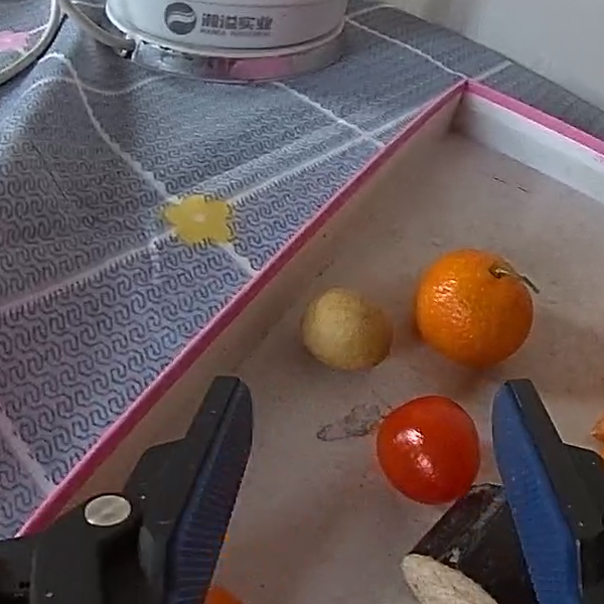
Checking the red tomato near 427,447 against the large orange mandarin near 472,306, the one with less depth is the red tomato.
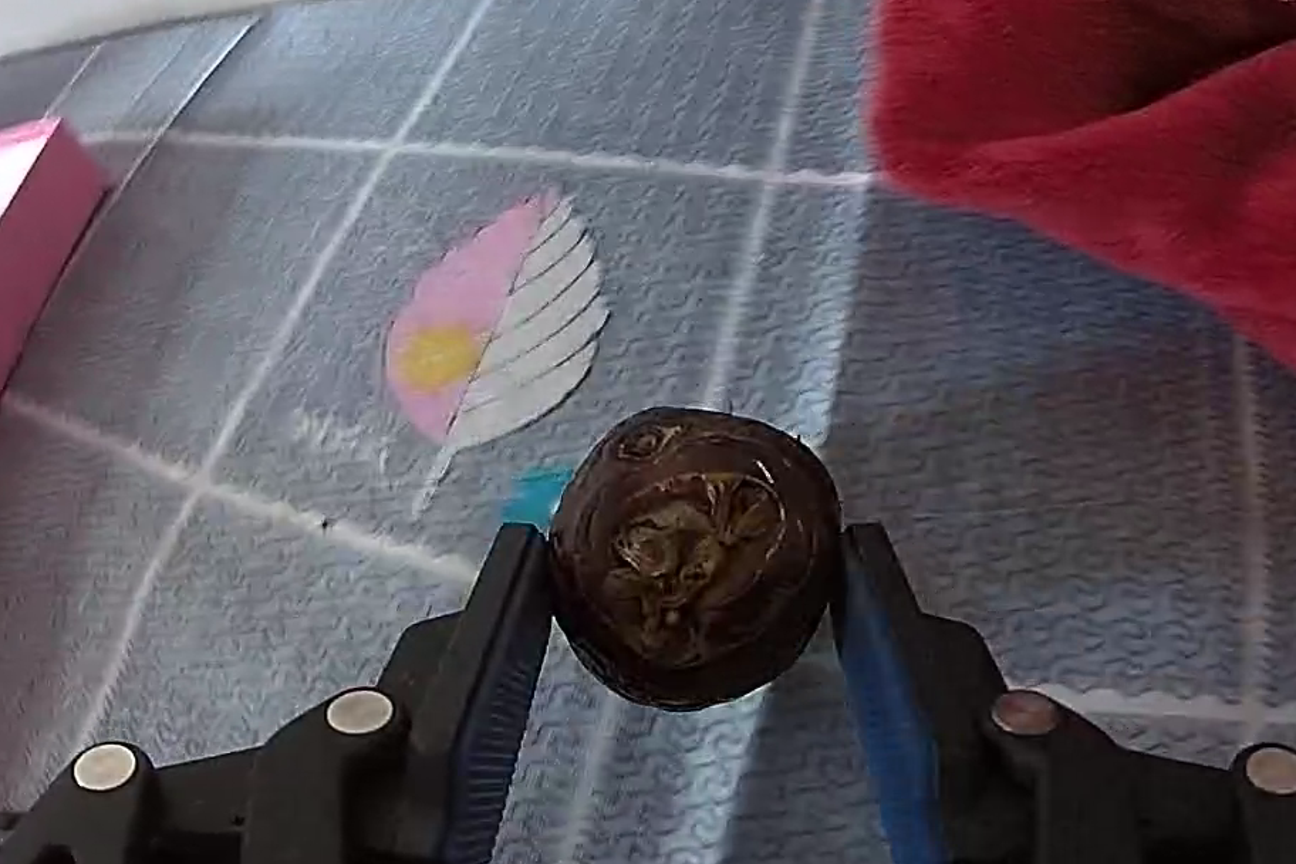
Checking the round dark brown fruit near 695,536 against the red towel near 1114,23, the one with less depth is the round dark brown fruit.
